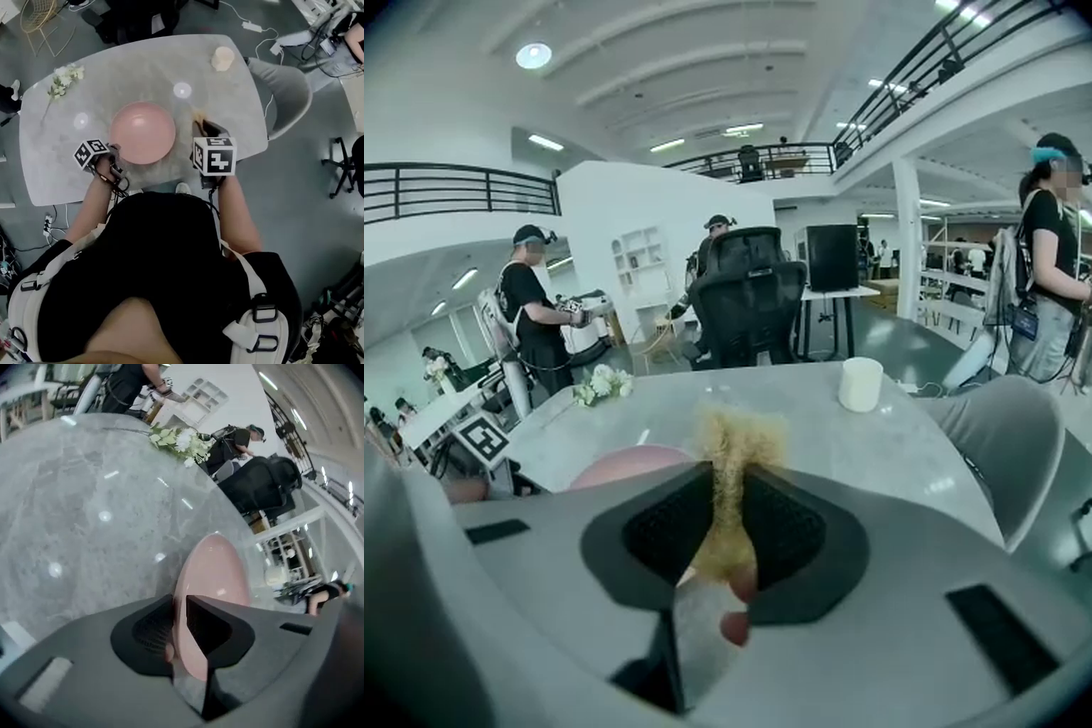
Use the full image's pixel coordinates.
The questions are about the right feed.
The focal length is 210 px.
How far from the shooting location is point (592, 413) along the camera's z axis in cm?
57.6

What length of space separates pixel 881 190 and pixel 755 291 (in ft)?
16.865

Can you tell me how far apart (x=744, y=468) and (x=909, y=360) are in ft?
8.273

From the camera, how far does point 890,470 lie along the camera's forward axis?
28.1 cm

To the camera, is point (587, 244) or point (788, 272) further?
point (587, 244)

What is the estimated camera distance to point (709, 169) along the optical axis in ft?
11.986

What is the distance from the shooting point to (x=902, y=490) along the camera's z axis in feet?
0.814

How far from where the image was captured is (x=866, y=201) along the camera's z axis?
3661mm

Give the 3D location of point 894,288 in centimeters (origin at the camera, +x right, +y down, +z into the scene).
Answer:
(276.3, -124.2, 288.0)

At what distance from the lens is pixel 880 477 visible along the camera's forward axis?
27.9 cm

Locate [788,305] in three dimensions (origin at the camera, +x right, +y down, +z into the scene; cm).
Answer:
(26.5, -25.9, 89.9)

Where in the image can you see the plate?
(623, 466)

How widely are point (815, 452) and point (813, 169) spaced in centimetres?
577.0

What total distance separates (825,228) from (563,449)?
174.2 centimetres

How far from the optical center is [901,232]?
215.8cm

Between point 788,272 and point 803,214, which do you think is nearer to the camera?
point 788,272

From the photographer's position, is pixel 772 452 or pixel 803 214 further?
pixel 803 214

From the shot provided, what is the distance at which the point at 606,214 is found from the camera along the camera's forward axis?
2813 millimetres
